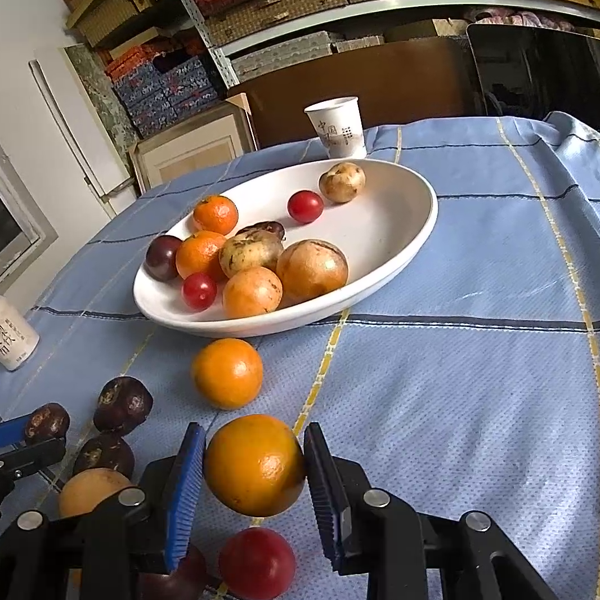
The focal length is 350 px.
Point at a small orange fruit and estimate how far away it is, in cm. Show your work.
Pixel: (226, 371)
Edges: (204, 347), (254, 397)
Apparent span = √((254 - 204)² + (397 - 347)²) = 71 px
True span ≈ 3.7 cm
Distance = focal length × true span / apparent span = 350 × 3.7 / 71 = 18.2 cm
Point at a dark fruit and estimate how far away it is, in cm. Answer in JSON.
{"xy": [123, 404], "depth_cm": 20.4}
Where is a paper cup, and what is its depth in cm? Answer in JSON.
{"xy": [336, 120], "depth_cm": 35.7}
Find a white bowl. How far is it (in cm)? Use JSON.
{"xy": [380, 229], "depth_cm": 25.5}
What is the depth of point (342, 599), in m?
0.10
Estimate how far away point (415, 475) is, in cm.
13.0
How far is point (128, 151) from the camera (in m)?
1.43
